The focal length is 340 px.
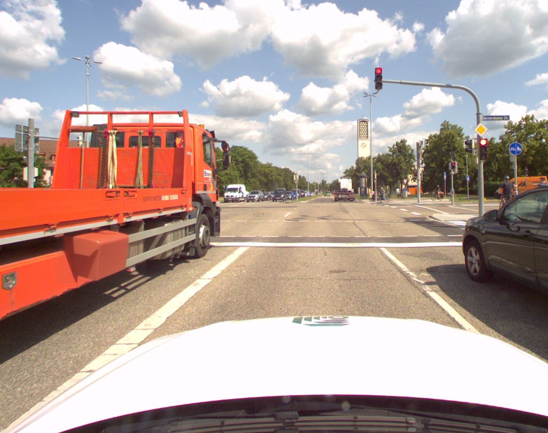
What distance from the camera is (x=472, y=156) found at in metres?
54.9

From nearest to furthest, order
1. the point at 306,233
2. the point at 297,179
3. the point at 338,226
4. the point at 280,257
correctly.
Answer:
the point at 280,257 → the point at 306,233 → the point at 338,226 → the point at 297,179

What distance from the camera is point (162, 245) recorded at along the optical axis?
6007mm

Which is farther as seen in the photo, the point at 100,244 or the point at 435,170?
the point at 435,170

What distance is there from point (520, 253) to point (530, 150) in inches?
1614

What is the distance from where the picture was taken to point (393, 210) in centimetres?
1977

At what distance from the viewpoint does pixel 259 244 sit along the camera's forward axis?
913 centimetres

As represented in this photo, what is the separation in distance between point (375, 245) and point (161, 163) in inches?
211

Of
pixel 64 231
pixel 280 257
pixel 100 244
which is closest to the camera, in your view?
pixel 64 231

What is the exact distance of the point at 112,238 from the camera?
4446 mm

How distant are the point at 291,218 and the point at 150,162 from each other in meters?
9.99

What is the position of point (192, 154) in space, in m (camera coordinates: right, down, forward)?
(-1.58, -1.22, 6.97)

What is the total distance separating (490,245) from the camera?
4576 millimetres

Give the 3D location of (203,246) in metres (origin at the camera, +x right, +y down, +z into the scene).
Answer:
(-1.50, 0.64, 7.94)

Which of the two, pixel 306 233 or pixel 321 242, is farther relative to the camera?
pixel 306 233

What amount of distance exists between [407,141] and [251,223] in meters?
48.9

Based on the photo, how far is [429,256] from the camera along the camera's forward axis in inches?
280

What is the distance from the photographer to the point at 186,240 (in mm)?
6521

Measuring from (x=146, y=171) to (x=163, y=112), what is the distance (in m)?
1.17

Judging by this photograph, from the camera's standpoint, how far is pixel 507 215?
175 inches

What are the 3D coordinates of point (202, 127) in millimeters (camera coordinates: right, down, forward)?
(-1705, -2175, 8526)

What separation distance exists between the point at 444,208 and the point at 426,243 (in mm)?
13108

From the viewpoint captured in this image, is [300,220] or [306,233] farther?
[300,220]
